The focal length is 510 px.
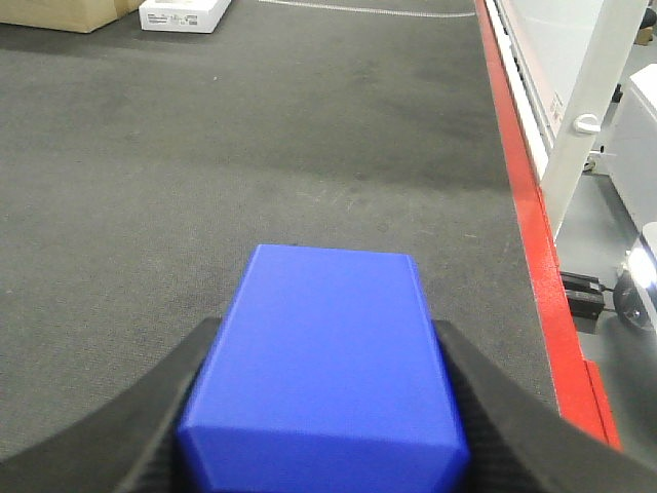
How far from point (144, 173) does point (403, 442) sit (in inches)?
23.09

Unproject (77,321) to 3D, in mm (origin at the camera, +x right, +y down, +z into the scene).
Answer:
(-207, 77, 424)

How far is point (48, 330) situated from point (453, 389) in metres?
0.412

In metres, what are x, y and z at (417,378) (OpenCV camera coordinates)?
(0.016, 0.027, 0.092)

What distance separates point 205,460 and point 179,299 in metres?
0.384

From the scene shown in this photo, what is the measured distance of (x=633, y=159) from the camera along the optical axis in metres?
1.819

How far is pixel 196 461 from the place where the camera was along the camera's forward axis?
0.266ft

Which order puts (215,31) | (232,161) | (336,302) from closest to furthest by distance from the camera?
(336,302)
(232,161)
(215,31)

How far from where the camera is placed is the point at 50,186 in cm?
57.9

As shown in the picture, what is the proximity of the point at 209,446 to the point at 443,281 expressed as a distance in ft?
1.363

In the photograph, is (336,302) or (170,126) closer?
(336,302)

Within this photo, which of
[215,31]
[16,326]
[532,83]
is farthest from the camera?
[215,31]

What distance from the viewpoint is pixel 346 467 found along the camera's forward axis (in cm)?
8.0

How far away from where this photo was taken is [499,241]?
52.6 centimetres

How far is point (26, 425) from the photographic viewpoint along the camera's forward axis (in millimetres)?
352

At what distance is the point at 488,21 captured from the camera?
114.6cm

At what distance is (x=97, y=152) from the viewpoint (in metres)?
0.642

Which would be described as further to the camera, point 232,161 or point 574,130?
point 232,161

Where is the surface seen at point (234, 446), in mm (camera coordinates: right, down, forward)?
(-15, 34, 81)

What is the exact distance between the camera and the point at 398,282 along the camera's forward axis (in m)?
0.117

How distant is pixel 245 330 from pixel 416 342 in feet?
0.110

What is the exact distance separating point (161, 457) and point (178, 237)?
18.08 inches

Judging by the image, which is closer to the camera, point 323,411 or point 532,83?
point 323,411
